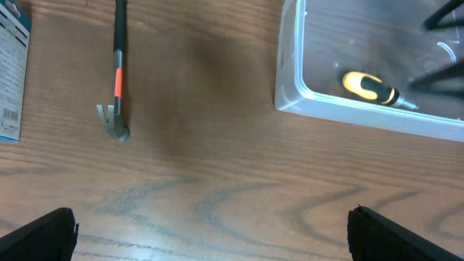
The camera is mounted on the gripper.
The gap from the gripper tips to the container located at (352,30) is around 39 cm.
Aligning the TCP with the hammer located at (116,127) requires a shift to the left.
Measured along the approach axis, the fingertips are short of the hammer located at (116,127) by 19 cm.
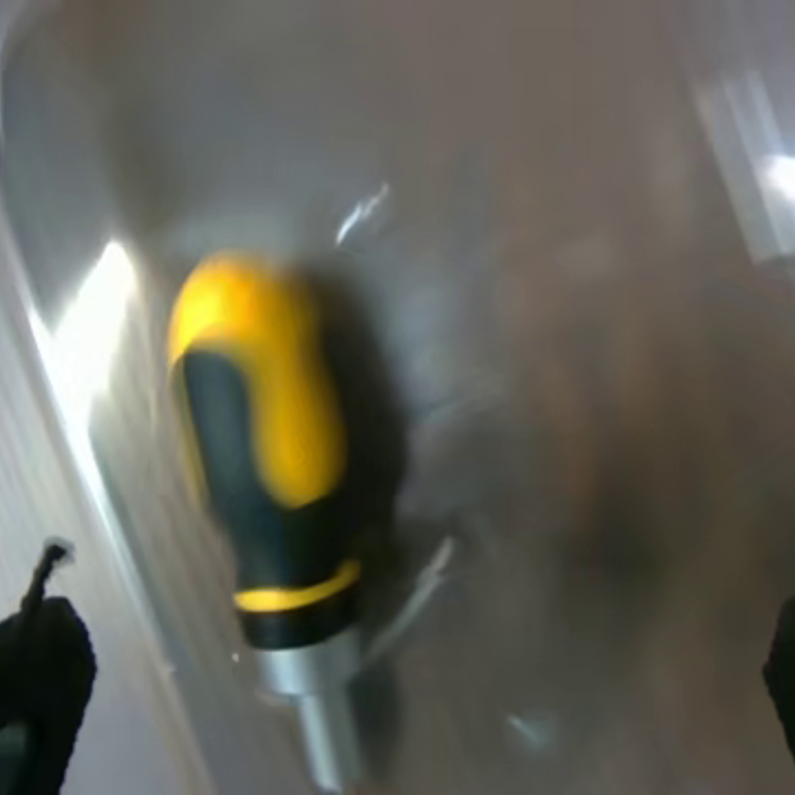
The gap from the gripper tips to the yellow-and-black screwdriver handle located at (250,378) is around 6 cm.
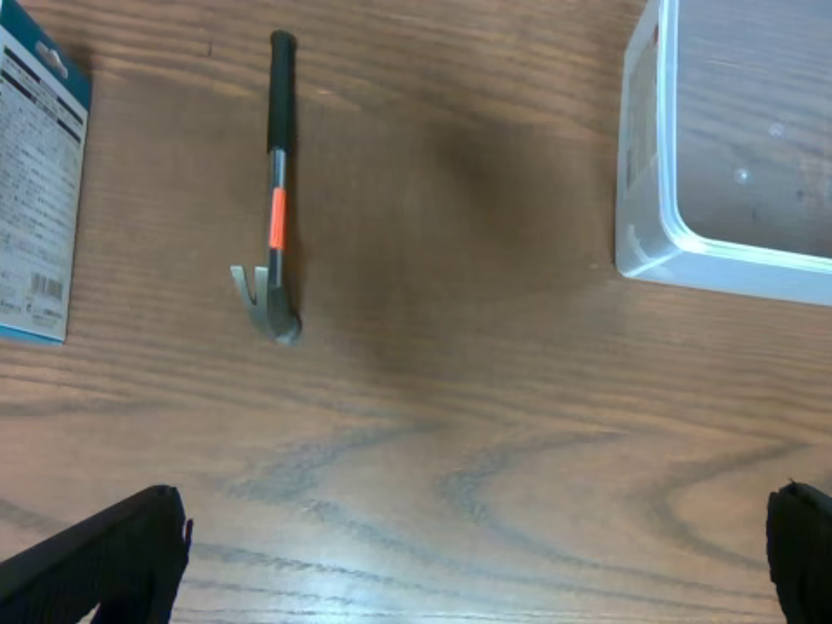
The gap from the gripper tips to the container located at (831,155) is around 40 cm.
